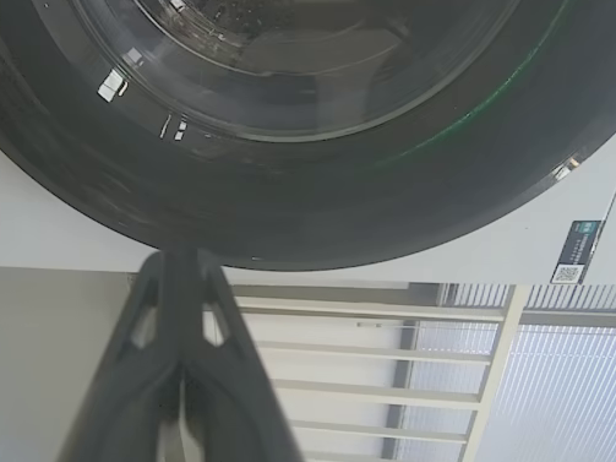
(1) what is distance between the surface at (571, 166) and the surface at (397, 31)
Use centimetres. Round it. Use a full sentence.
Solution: The segment joining the surface at (571, 166) and the surface at (397, 31) has a length of 13 centimetres.
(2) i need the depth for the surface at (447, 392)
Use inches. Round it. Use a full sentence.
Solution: Along the camera's viewing axis, the surface at (447, 392) is 66 inches out.
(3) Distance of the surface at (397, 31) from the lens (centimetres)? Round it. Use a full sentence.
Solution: The camera is separated from the surface at (397, 31) by 39 centimetres.
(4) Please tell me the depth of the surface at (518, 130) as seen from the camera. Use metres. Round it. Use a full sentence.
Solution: From the viewpoint of this photo, the surface at (518, 130) is 0.39 metres away.
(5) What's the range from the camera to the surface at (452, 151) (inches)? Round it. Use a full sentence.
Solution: The depth of the surface at (452, 151) is 16 inches.
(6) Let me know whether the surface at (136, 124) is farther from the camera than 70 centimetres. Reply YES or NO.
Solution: NO.
